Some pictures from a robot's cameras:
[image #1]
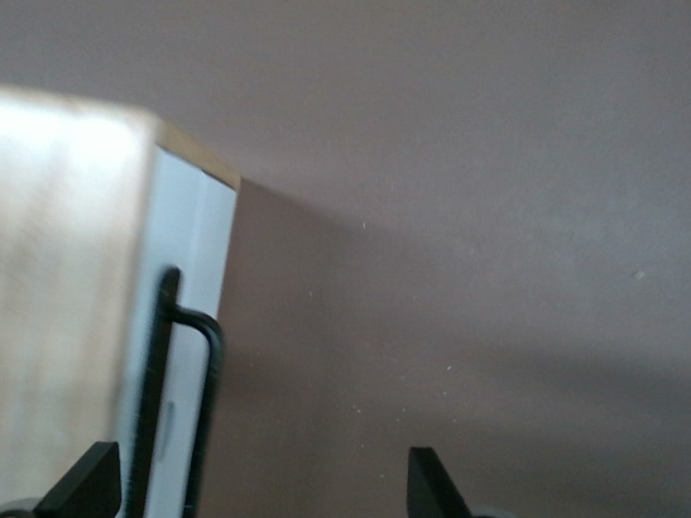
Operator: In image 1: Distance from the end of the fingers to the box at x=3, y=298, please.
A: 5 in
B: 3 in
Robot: A: 5 in
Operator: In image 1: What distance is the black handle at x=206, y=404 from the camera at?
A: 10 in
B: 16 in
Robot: A: 10 in
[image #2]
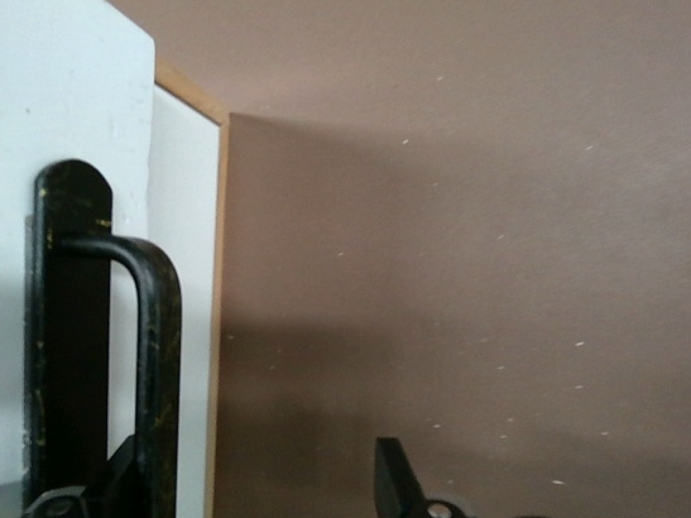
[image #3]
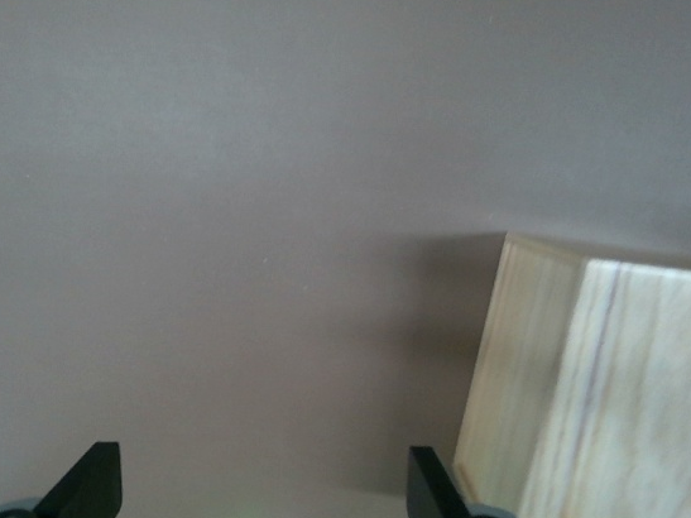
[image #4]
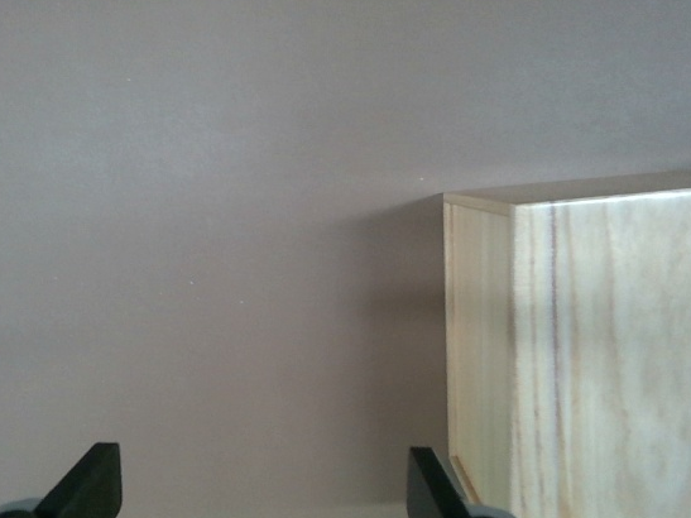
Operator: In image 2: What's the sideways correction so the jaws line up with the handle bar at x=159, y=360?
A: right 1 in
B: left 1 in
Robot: B: left 1 in
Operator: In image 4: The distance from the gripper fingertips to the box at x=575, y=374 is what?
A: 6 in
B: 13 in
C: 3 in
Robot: B: 13 in
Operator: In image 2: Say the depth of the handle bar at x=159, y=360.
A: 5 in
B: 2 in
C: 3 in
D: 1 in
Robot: A: 5 in
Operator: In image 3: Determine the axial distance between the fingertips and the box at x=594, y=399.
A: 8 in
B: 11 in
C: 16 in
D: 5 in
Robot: B: 11 in
